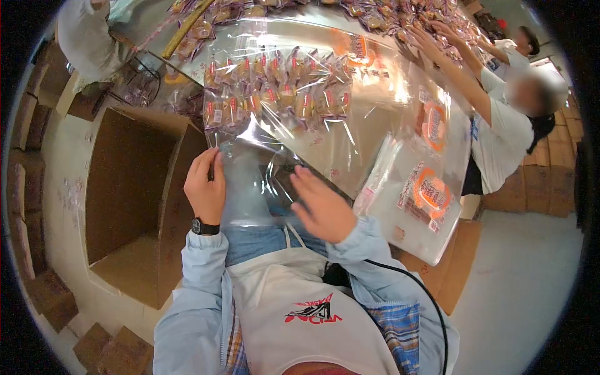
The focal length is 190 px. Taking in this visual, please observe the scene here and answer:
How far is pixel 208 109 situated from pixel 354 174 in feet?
1.200

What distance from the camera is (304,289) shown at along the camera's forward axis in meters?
0.359

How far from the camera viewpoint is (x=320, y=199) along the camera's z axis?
32.9 cm

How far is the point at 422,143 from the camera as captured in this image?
0.506 m

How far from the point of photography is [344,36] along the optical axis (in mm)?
425

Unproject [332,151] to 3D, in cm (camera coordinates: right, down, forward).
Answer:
(8.6, -8.2, 44.7)

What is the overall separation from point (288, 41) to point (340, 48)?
0.154m

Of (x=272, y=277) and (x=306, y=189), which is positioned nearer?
(x=306, y=189)

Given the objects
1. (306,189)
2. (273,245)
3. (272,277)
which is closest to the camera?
(306,189)

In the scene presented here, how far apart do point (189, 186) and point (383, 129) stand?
48.7 cm

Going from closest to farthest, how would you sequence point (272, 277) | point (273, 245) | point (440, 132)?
point (272, 277) → point (273, 245) → point (440, 132)

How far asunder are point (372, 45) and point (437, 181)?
0.475 meters

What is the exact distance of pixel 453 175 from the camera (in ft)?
1.794

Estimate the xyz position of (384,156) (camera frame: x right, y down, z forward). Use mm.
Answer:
(223, -73, 449)

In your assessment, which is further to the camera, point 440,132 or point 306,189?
point 440,132

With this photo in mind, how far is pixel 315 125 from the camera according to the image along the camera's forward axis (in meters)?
0.436

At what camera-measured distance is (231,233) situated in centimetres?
44.0

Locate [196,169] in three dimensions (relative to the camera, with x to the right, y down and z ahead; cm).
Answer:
(-17.9, -3.0, 31.1)

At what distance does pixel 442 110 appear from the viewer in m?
0.524

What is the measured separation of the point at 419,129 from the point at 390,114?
0.421 feet

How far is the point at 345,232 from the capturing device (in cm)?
30.1

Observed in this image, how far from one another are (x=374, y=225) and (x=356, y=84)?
1.222 ft
